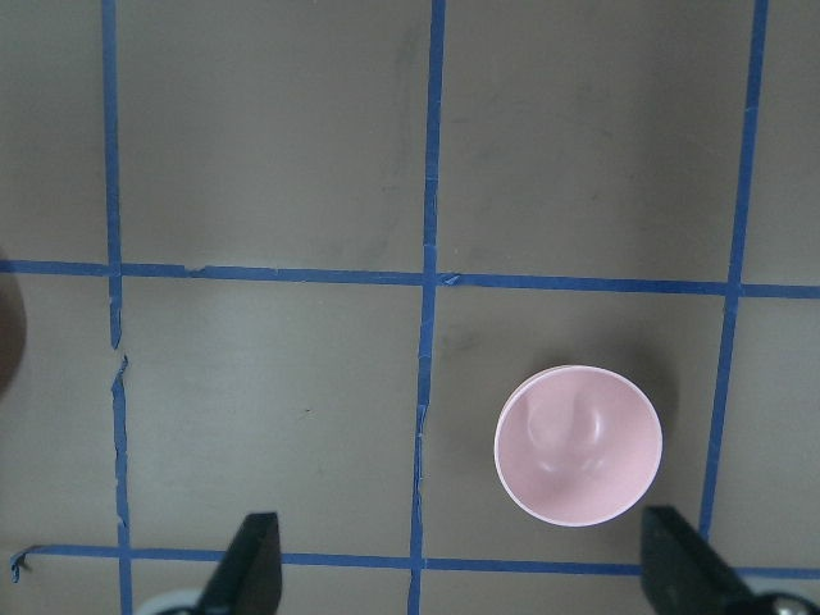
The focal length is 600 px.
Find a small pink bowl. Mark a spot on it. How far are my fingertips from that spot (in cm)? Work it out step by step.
Where the fingertips would meet: at (456, 523), depth ≈ 16.0 cm
Small pink bowl: at (579, 438), depth ≈ 47.5 cm
Ahead = object depth - fingertip depth = 47.5 - 16.0 = 31.5 cm
Right of the fingertips ≈ 12.2 cm
Down from the fingertips ≈ 4.5 cm
Straight-line distance = √(ahead² + right² + down²) = √(31.5² + 12.2² + 4.5²) = 34.1 cm
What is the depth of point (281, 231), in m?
0.454
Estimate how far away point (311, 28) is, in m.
0.433
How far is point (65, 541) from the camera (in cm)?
49.3
